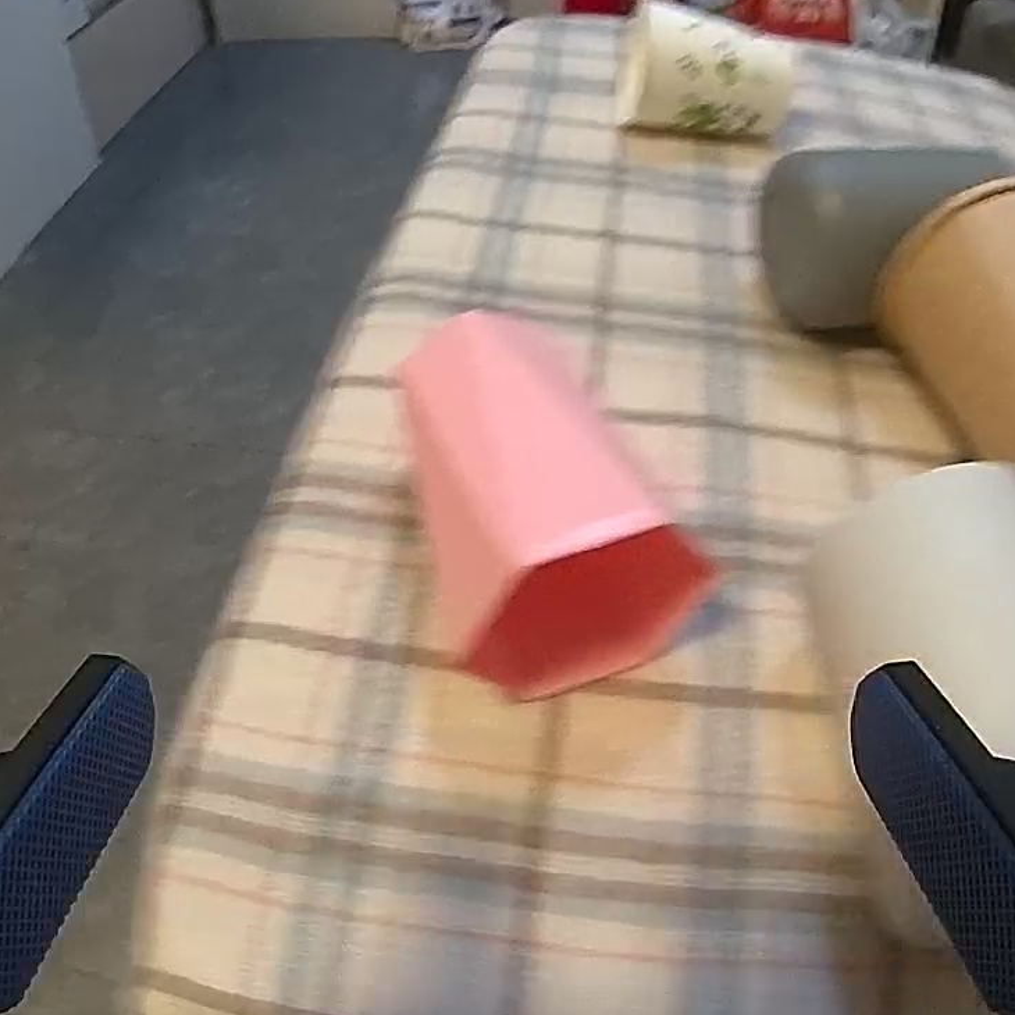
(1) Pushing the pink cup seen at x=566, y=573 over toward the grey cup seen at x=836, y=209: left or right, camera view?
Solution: Right
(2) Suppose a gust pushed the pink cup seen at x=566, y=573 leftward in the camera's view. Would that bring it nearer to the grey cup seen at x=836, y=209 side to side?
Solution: No
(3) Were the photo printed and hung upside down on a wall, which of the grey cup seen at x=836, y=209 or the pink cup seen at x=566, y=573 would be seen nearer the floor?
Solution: The grey cup
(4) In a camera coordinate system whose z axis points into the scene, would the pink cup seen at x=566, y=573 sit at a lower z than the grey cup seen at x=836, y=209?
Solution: Yes
